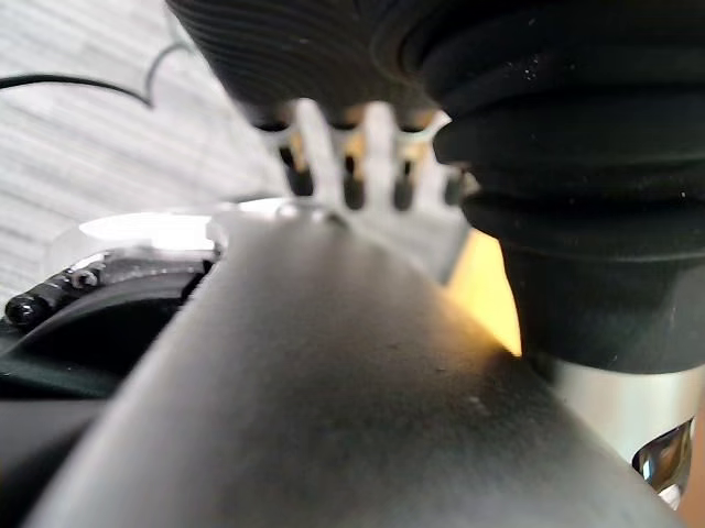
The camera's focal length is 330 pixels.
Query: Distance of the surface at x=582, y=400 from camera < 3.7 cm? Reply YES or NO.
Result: NO
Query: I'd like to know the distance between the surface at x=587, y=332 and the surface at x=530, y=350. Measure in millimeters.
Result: 15 mm
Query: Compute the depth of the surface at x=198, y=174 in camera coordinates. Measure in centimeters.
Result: 54.2 cm
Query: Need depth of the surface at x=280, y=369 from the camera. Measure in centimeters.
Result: 7.0 cm
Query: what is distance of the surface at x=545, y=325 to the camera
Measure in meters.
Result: 0.076 m
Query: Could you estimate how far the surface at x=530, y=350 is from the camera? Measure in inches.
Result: 3.3 in
